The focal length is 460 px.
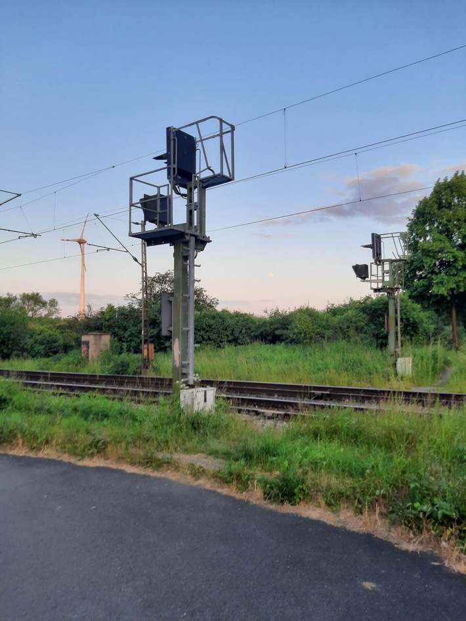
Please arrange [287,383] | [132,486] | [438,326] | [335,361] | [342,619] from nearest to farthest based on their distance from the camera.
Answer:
[342,619]
[132,486]
[287,383]
[335,361]
[438,326]

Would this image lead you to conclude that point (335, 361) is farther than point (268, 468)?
Yes

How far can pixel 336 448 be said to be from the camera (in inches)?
225

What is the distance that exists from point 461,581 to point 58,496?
4188mm

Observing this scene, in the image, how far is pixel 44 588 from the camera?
333 cm

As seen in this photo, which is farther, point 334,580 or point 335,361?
point 335,361

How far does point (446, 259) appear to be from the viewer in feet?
76.8

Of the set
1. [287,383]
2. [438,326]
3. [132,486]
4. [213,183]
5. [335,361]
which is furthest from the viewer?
[438,326]

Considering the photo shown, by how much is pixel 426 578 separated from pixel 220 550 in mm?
1605

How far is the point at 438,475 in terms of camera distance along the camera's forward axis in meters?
4.43

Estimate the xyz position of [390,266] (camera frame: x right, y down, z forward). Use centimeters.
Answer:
(536, -150, 1559)

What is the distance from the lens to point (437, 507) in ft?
13.1

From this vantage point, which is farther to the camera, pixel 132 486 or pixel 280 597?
pixel 132 486

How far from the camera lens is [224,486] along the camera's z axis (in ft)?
17.7

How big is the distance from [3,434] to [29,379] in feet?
44.8

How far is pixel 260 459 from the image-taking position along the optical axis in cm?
586

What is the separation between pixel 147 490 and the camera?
5.38 metres

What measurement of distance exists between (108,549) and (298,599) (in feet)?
5.54

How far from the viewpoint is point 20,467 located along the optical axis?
658 centimetres

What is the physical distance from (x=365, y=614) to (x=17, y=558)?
2776 mm

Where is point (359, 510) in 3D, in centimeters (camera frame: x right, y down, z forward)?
(122, 193, 441)

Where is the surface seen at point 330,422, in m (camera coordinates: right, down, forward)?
(1.43, 1.65, 6.73)

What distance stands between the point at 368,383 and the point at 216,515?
34.4 ft
